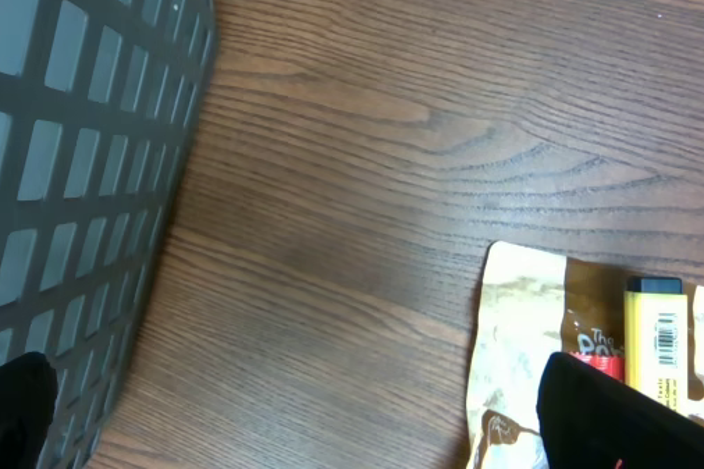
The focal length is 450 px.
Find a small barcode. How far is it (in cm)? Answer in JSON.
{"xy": [667, 323], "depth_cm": 22.1}
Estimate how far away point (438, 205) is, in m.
0.28
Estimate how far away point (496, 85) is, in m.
0.27
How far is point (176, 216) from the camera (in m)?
0.31
